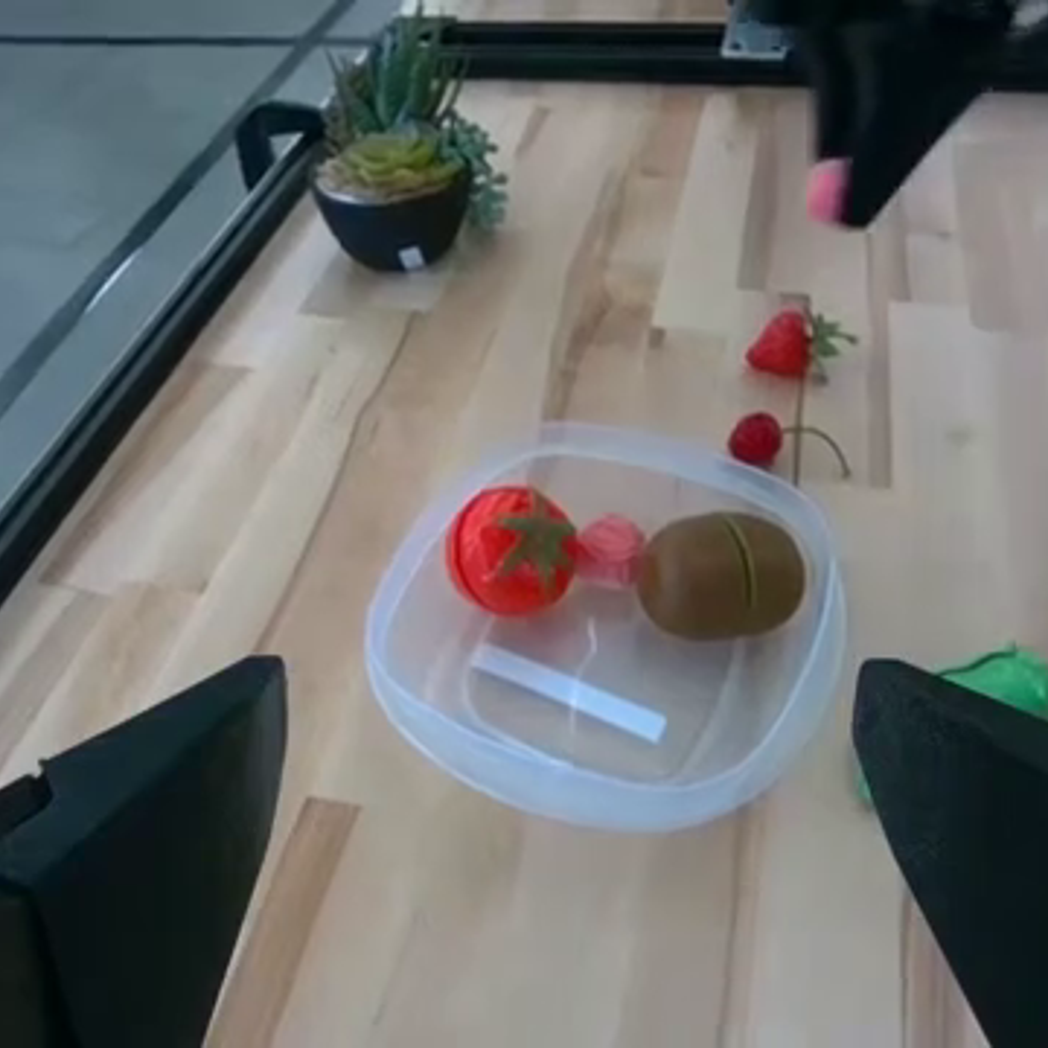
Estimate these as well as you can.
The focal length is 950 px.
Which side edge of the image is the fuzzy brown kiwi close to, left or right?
right
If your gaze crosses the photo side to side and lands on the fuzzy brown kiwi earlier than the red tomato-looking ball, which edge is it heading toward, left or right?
left
